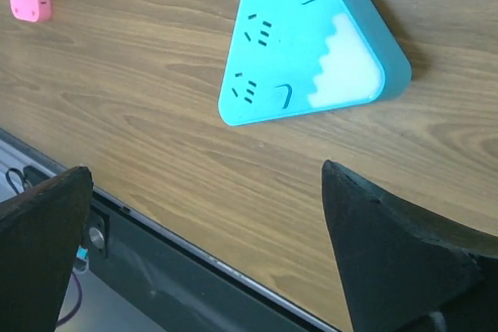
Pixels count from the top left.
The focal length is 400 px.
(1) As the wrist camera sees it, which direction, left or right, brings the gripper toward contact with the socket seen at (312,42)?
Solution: right
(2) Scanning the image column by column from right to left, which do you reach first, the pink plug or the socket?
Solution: the socket
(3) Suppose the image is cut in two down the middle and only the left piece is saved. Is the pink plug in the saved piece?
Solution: yes
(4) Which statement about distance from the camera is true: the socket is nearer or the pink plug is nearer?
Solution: the socket is nearer
